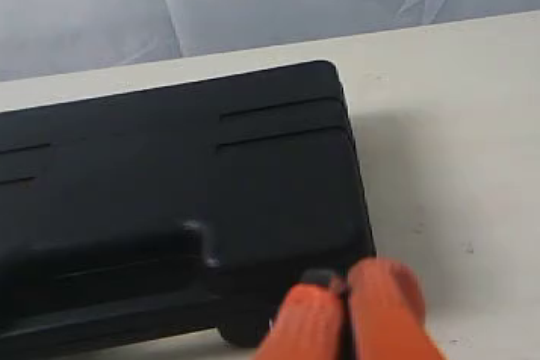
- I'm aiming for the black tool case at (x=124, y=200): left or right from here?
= left
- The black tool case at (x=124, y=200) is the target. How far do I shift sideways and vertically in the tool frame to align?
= Left by 0.119 m, down by 0.109 m.
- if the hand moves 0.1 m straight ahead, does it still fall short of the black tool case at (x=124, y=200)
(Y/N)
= Y.
